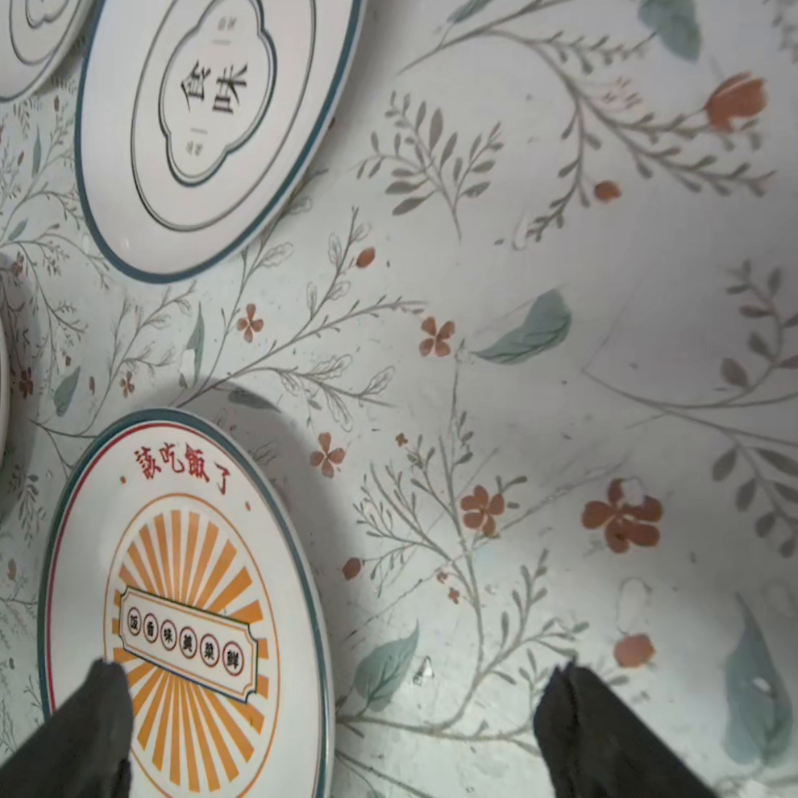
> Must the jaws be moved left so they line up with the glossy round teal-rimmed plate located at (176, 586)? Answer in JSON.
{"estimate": true}
